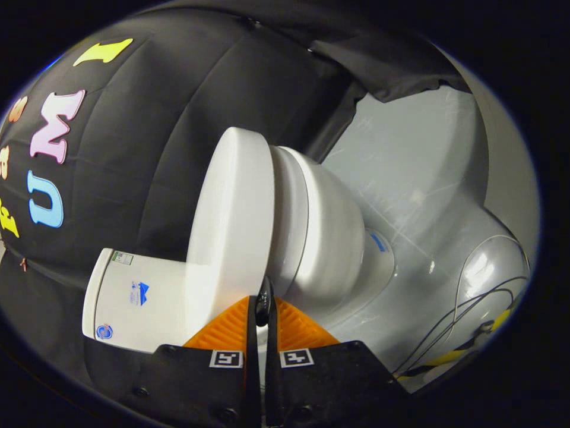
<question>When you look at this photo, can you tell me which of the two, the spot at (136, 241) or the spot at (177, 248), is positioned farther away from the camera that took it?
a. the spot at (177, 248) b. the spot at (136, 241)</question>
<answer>a.</answer>
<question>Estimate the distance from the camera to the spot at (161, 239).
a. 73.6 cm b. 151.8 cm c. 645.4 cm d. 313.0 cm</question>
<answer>a.</answer>
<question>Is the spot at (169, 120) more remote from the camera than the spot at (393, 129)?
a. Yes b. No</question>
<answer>b.</answer>
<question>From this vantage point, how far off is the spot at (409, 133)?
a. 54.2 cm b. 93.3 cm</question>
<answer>a.</answer>
